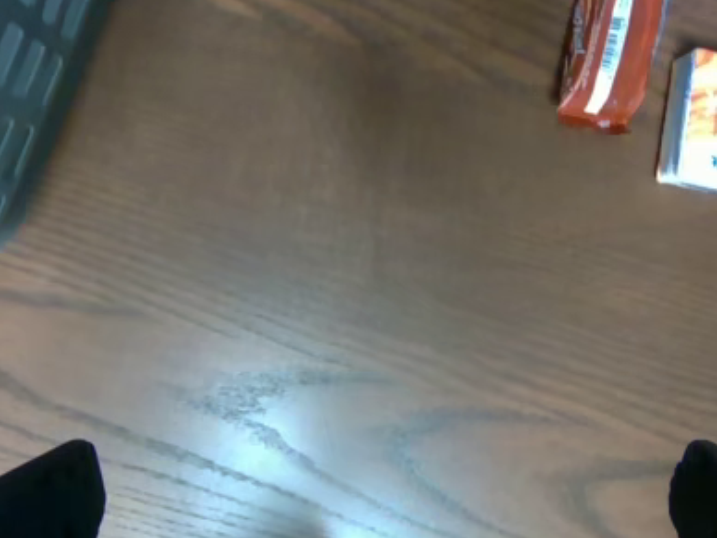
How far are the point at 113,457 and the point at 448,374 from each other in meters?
0.194

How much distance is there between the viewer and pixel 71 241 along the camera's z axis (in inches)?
13.30

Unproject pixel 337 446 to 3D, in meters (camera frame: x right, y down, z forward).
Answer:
(-0.012, 0.102, 0.346)

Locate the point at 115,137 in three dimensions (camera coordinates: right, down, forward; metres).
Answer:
(-0.134, -0.073, 0.338)

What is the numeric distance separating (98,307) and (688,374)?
13.65 inches

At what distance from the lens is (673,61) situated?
351mm

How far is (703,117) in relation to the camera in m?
0.316

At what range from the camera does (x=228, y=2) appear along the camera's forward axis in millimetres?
339

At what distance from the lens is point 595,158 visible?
349 millimetres

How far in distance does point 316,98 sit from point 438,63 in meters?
0.073

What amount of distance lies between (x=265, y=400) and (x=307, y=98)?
0.173m

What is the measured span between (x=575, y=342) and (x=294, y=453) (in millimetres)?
176

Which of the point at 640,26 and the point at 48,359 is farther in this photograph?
the point at 48,359

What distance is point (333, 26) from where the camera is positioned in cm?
34.1

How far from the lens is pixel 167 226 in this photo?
1.115 feet

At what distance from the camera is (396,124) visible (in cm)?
34.4

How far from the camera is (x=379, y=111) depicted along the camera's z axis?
0.343m

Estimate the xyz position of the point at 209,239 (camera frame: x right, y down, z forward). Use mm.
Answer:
(-83, -17, 341)

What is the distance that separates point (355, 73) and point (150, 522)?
0.279 meters

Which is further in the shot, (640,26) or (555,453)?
(555,453)
